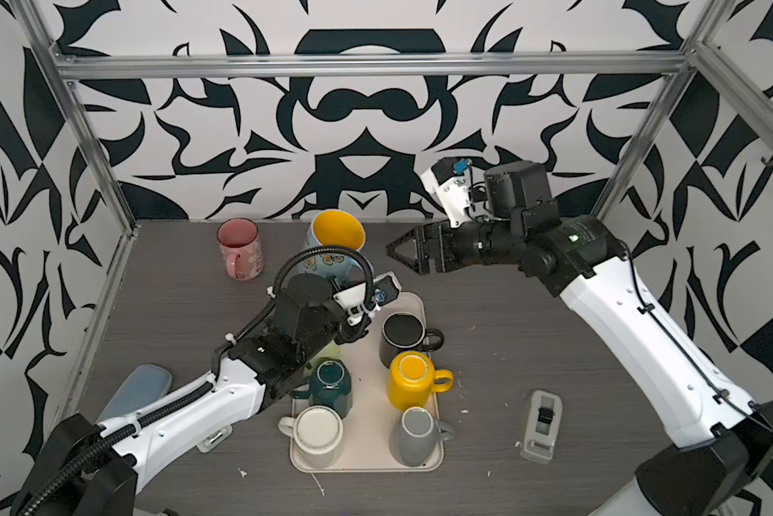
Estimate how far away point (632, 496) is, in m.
0.547
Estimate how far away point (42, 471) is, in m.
0.442
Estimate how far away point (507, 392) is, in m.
0.936
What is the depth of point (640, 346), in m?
0.467
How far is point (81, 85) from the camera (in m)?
0.996
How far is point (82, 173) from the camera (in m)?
1.097
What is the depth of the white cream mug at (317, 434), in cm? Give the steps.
Edges: (294, 450), (340, 419)
True size ≈ 8.9 cm
Size in pixels = sqrt((340 - 294)^2 + (450 - 419)^2) = 55 px
Focal length ≈ 500 px
Distance = focal length * true size / size in pixels = 500 * 8.9 / 55 = 80.9 cm
